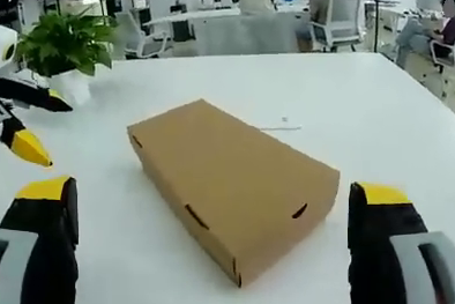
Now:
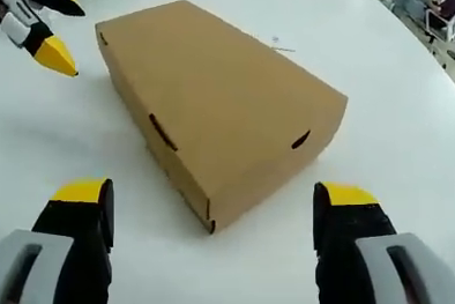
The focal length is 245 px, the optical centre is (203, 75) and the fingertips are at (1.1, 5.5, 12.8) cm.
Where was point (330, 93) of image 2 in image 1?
[324, 170]
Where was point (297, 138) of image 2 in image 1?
[296, 210]
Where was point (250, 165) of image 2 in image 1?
[262, 233]
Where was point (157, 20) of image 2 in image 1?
[180, 122]
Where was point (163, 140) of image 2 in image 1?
[197, 222]
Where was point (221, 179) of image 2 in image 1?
[243, 244]
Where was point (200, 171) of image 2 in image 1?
[226, 237]
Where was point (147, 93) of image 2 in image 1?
[181, 187]
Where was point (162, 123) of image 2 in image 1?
[196, 210]
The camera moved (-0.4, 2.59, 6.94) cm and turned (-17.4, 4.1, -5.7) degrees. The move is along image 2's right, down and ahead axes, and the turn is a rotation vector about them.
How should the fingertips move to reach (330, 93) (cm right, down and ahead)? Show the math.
Match in image 1: (324, 170)
Lens distortion: too large to triangulate
Depth ~ 20.2 cm
Right of the camera ~ 11.6 cm
Down from the camera ~ 1.6 cm
From the fingertips = (right, down, depth) - fingertips = (11.6, 1.6, 20.2) - (1.1, 5.5, 12.8) = (10.5, -3.9, 7.4) cm
Is that point where the fingertips would close? no
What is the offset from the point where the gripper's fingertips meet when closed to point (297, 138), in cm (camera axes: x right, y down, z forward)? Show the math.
Match in image 1: (296, 210)
Lens distortion: too large to triangulate
Depth ~ 16.3 cm
Right of the camera ~ 6.7 cm
Down from the camera ~ 4.5 cm
From the fingertips = (right, down, depth) - fingertips = (6.7, 4.5, 16.3) - (1.1, 5.5, 12.8) = (5.6, -1.0, 3.5) cm
Is that point where the fingertips would close? no
